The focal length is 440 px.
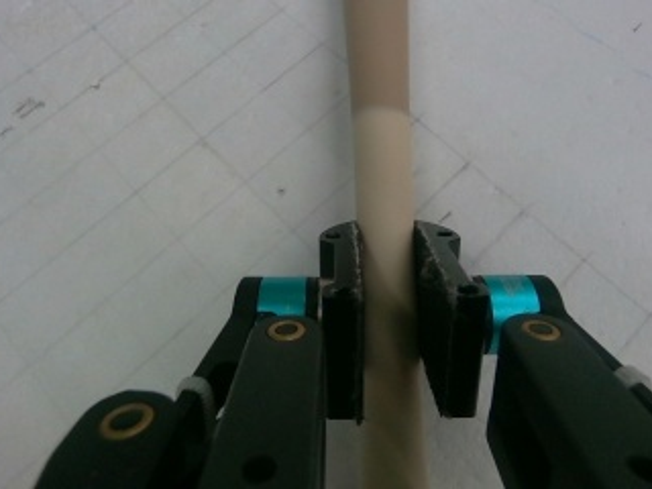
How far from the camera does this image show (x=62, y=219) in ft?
0.405

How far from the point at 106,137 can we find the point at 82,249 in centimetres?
3.4

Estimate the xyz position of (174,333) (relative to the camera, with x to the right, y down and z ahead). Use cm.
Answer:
(-3.8, 2.2, 11.2)

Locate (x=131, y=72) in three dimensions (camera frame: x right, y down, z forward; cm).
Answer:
(-6.0, -5.3, 13.7)

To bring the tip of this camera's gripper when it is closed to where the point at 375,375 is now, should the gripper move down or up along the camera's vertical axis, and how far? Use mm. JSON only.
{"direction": "down", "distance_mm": 19}

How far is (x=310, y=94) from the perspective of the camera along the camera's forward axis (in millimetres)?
131

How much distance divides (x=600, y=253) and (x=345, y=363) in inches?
3.10

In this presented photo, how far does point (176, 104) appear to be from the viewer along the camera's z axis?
132 millimetres

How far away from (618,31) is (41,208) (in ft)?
0.580

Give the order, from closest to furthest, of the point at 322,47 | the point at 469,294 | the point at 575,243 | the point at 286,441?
the point at 286,441, the point at 469,294, the point at 575,243, the point at 322,47

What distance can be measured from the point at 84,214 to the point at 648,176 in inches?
6.06

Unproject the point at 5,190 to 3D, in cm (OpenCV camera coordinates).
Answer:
(-9.1, -1.5, 12.7)

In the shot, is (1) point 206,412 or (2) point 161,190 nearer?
(1) point 206,412

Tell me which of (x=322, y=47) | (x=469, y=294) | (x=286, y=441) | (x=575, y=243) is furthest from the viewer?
(x=322, y=47)

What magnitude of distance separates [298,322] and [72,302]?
7.9 centimetres

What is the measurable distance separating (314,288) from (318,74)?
0.264 ft

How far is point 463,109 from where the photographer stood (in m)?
0.126

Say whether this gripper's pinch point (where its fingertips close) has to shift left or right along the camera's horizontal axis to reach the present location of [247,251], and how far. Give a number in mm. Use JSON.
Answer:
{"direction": "left", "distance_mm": 33}

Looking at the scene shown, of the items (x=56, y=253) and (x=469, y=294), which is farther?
(x=56, y=253)

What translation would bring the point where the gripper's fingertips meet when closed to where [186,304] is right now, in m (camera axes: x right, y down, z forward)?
(-0.048, 0.009, 0.002)

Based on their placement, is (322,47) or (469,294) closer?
(469,294)

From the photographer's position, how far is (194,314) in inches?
4.44

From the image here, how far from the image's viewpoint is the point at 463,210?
0.382ft

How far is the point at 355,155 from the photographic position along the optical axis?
100 mm

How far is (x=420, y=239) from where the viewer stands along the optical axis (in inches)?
3.44

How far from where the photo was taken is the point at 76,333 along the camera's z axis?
0.113 meters

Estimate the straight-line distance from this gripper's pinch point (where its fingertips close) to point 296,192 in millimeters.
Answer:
30
